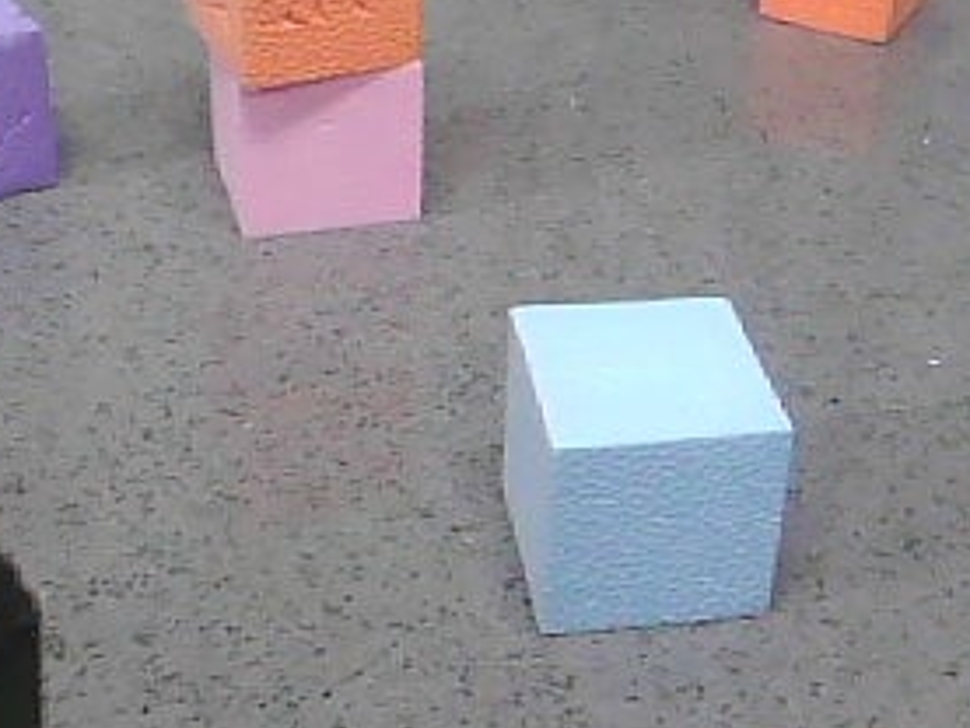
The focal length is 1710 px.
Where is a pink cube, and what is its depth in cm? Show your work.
Pixel: (320, 155)
Edges: (215, 147), (421, 147)
Span in pixels = 421 - 215 = 206 px
Actual span ~ 6.9 cm
Depth = focal length * actual span / span in pixels = 1710 * 6.9 / 206 = 57.3 cm
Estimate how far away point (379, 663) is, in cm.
41.2
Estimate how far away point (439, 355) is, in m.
0.53
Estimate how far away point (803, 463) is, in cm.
49.1
